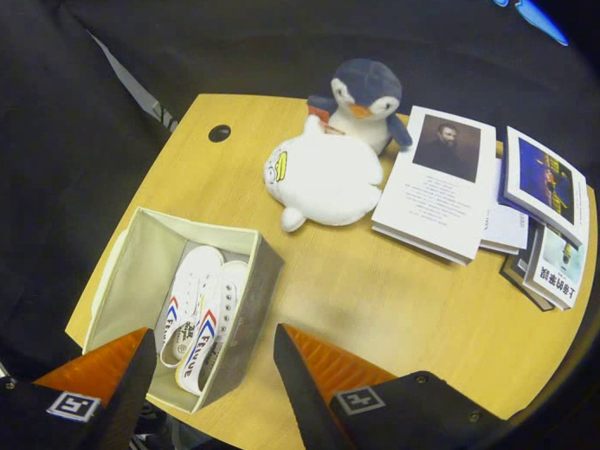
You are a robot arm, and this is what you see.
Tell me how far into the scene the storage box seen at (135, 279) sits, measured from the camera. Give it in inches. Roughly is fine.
13 inches
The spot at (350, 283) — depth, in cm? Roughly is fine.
43 centimeters
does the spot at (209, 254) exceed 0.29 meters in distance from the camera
yep
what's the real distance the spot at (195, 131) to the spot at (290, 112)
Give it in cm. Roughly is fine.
23 centimeters
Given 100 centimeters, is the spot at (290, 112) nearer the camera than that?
yep
